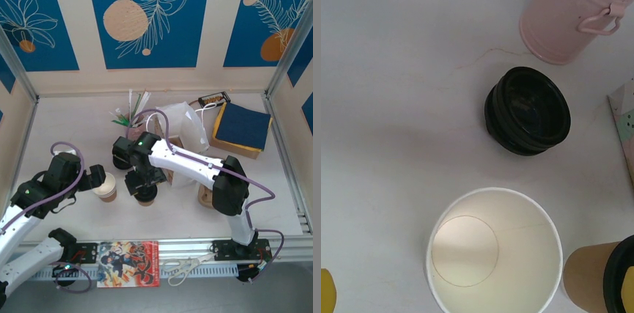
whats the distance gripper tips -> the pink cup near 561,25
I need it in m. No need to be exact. 0.31 m
